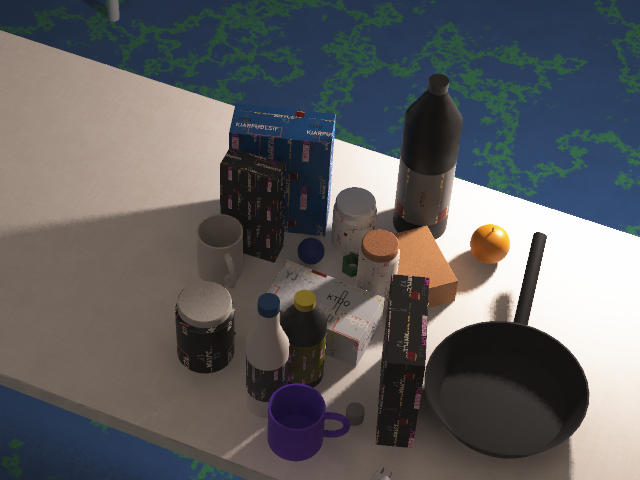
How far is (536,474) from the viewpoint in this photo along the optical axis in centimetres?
214.5

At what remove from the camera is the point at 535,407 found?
221.7 cm

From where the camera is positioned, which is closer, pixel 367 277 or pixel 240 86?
pixel 367 277

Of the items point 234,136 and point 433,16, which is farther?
point 433,16

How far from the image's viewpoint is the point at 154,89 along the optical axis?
103.92 inches

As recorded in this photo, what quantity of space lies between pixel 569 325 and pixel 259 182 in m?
0.527

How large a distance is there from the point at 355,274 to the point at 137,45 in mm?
1480

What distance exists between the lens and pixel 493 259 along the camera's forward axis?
2.373 m

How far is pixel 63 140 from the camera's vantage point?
254.8 centimetres

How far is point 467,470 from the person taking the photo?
2.145 meters

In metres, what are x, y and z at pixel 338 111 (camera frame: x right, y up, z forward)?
(0.043, 0.301, 3.538)

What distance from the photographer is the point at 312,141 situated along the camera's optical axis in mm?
2272

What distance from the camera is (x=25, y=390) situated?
7.305 feet

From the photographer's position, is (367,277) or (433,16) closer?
(367,277)

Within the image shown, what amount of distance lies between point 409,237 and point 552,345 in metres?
0.287

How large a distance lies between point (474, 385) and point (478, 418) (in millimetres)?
59

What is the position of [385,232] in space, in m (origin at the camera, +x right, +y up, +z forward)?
(0.098, 0.011, 2.260)

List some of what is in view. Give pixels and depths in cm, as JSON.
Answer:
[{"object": "bottle", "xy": [266, 356], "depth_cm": 208.3}, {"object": "box", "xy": [402, 361], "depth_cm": 202.3}]
